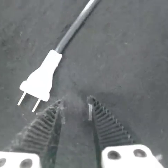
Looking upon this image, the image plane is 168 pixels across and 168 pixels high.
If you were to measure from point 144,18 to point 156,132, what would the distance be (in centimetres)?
10.9

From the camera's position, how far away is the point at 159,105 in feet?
0.505

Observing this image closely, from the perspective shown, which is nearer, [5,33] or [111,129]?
[111,129]

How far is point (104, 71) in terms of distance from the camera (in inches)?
5.47

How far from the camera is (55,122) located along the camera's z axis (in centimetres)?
10.4

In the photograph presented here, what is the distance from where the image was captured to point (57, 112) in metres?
0.112

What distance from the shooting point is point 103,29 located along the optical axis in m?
0.129

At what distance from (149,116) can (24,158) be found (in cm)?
12.4

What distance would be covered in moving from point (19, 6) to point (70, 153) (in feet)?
0.450

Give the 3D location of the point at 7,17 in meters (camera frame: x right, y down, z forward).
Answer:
(-0.058, -0.051, 0.120)

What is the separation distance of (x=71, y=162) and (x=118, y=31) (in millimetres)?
132

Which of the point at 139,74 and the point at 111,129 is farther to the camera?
the point at 139,74

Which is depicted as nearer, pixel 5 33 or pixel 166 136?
pixel 5 33

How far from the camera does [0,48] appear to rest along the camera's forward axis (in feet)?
0.412

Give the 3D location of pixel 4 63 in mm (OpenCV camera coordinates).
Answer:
(-65, -17, 129)

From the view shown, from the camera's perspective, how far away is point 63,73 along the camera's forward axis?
0.136 metres

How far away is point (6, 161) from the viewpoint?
2.79 inches

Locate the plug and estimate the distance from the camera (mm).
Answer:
(41, 82), 132 mm
